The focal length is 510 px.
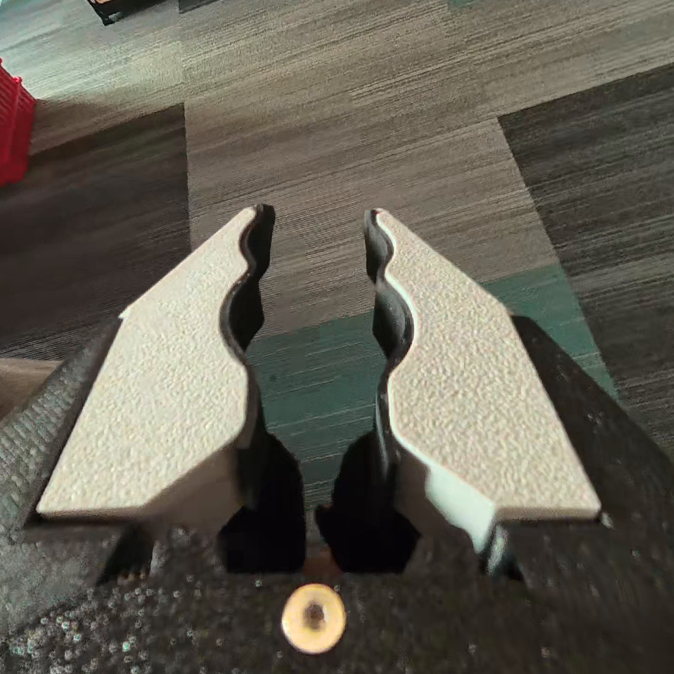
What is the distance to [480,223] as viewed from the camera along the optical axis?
4.120 ft

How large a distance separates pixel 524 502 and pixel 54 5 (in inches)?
108.45

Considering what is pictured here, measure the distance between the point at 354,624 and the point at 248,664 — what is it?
10mm

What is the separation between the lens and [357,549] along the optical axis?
41.0 centimetres

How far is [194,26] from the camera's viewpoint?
1750mm

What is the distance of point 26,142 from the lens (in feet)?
5.672

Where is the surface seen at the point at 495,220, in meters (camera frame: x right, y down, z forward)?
(0.393, -0.304, 1.249)

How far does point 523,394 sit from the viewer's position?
8.1 centimetres

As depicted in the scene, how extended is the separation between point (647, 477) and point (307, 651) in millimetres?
48

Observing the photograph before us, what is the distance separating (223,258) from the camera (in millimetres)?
109

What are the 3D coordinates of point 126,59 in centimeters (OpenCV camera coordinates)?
(-80.3, -106.9, 178.6)

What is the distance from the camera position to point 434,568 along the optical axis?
2.39 inches

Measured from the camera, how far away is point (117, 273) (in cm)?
148.6

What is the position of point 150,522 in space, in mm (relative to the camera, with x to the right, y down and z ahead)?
(-23, 22, 66)

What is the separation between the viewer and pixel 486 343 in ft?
0.295
